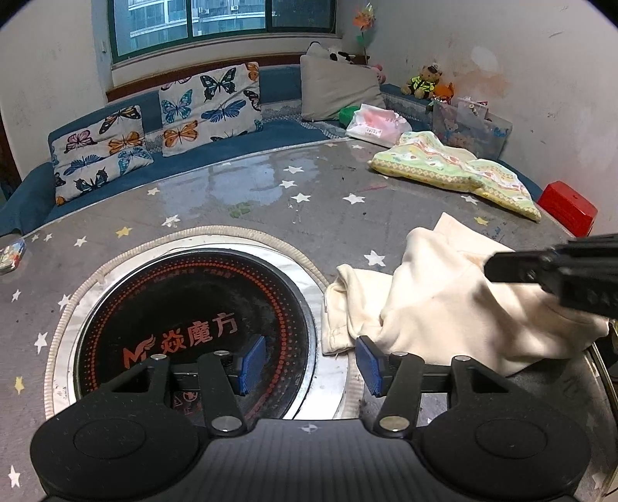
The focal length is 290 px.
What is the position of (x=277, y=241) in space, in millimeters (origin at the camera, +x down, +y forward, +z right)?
(-33, 320, -38)

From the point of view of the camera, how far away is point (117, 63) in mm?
1419

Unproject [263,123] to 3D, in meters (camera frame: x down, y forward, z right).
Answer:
(-0.940, 1.649, -0.306)

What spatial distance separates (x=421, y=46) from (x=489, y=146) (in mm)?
959

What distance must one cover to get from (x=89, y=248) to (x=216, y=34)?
2.502 metres

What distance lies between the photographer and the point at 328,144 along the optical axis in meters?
0.539

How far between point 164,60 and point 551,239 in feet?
8.327

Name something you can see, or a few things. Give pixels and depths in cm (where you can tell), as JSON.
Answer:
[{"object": "round black cooktop", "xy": [192, 320], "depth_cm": 24.7}, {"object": "grey star-patterned table", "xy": [270, 201], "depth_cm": 38.0}, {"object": "cream garment", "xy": [443, 309], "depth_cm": 20.1}, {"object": "red box", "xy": [568, 208]}]

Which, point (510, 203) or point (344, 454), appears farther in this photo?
point (510, 203)

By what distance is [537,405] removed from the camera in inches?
2.11

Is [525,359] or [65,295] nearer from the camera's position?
[525,359]

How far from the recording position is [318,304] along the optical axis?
0.263m

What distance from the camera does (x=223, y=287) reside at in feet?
0.905

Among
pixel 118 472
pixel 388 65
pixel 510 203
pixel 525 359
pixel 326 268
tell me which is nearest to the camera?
pixel 118 472

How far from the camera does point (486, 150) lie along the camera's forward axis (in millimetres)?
1274

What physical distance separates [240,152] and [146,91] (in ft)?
2.644

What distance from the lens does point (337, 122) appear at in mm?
1658

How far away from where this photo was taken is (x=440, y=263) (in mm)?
223
